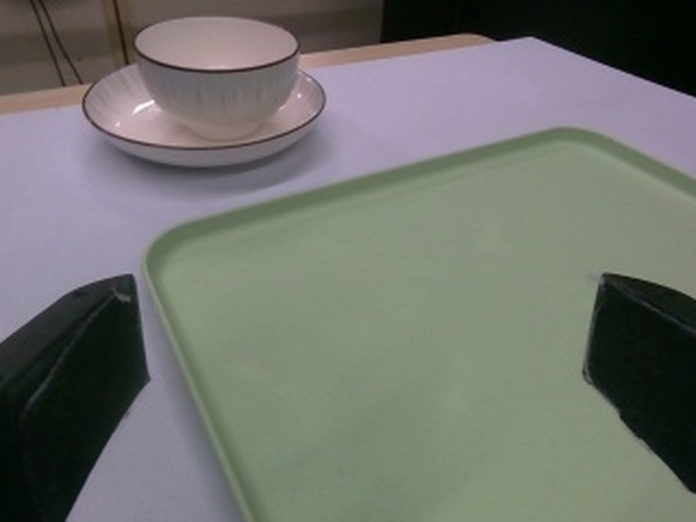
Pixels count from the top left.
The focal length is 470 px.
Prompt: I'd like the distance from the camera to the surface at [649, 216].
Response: 34 centimetres

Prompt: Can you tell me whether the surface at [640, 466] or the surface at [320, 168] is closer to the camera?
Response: The surface at [640, 466]

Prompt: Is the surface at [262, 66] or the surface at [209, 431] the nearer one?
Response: The surface at [209, 431]

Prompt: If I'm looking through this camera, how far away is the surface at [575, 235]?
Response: 31 centimetres

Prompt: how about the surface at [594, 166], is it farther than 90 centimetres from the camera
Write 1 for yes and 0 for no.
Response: 0

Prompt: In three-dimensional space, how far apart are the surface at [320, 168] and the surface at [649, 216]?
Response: 23 centimetres

